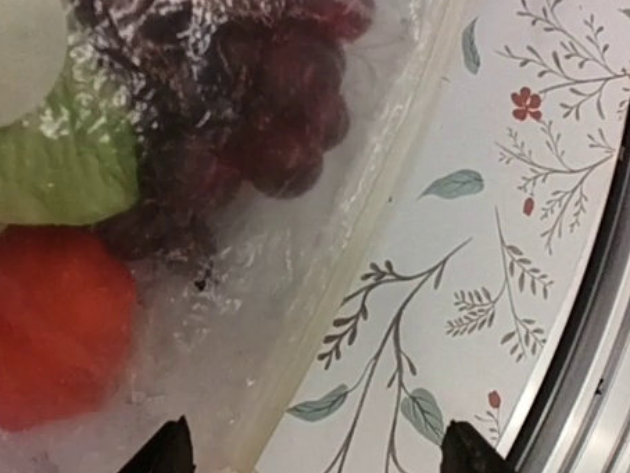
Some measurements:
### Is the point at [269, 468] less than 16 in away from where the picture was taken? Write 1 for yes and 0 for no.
1

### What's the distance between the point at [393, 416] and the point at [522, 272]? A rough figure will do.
3 in

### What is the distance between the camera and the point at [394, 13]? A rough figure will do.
8 in

